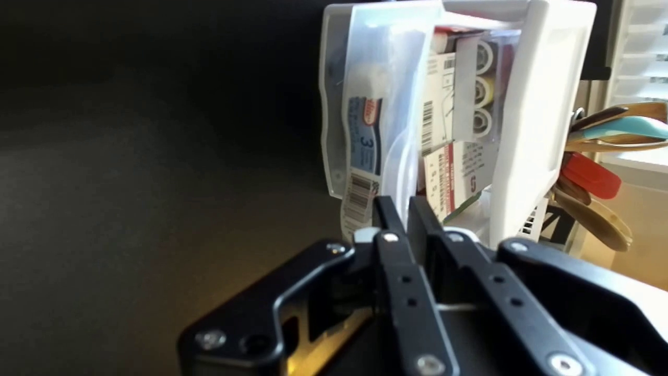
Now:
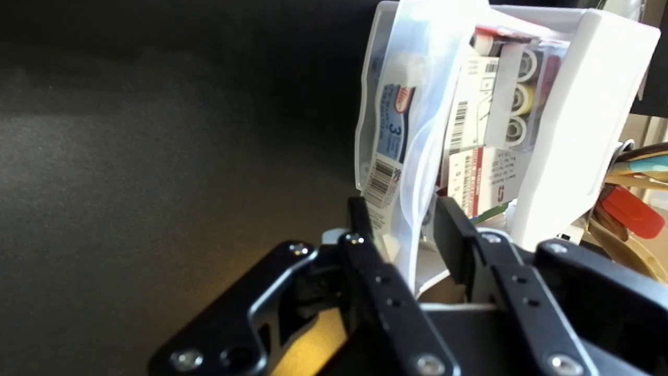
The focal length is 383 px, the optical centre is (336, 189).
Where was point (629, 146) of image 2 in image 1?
[580, 114]
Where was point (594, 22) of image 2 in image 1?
[542, 9]
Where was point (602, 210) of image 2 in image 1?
[564, 178]
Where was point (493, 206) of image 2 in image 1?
[468, 197]
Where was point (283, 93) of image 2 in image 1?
[242, 113]
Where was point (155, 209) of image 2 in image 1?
[123, 257]
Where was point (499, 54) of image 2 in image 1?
[454, 49]
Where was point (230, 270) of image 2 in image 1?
[214, 304]
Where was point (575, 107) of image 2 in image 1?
[535, 93]
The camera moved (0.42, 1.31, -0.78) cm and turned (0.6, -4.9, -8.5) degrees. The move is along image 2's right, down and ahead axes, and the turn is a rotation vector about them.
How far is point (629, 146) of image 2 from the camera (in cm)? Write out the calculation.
Match in image 1: (580, 114)
Lens distortion: small
Corrected for the turn = (580, 114) rotated by (-0.6, 4.9, 8.5) degrees = (637, 155)
Parallax in y = 155 − 146 = 9 px, too small to triangulate
Depth ≈ 52.1 cm
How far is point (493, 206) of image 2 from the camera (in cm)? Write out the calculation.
Match in image 1: (468, 197)
Lens distortion: small
Corrected for the turn = (468, 197) rotated by (-0.6, 4.9, 8.5) degrees = (503, 224)
Parallax in y = 224 − 206 = 18 px
Pixels from centre = 224 − 189 = 35 px
Depth = (focal length × move down − pixels from centre × move ahead) / parallax = (383 × 1.31 − 35 × (-0.78)) / 18 = (501.73 − (-27.3)) / 18 = 529.03 / 18 = 29.4 cm
